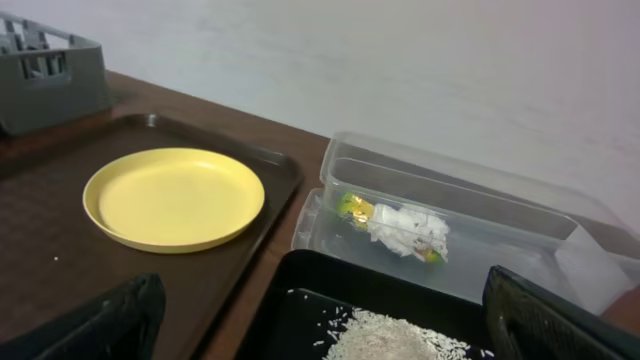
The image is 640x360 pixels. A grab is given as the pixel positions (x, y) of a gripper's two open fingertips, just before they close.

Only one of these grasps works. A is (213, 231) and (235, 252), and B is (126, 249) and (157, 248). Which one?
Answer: A

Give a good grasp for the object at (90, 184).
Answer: [[90, 244], [121, 220]]

